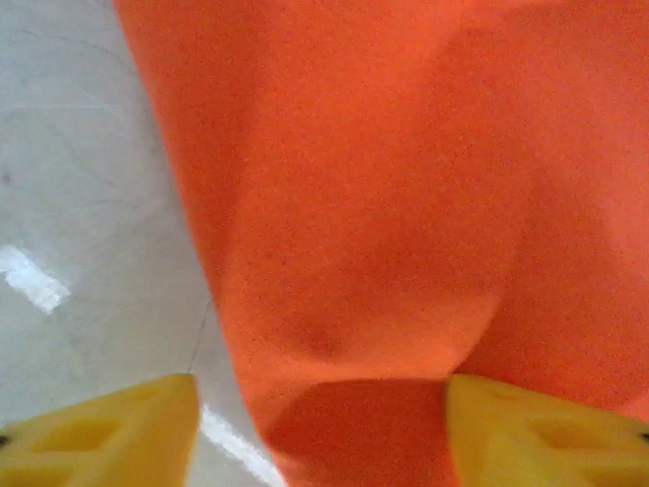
Estimate the camera's range to point <135, 312>.
Options: 10 cm | 6 cm
10 cm
Estimate the camera's range to the orange hem located at <345, 427>.
Options: 39 cm | 19 cm | 9 cm
9 cm
Estimate the camera's range to point <443, 386>.
Options: 34 cm | 9 cm | 5 cm | 18 cm
9 cm
Estimate the camera's range to point <552, 152>.
Options: 2 cm | 3 cm | 8 cm | 5 cm
8 cm
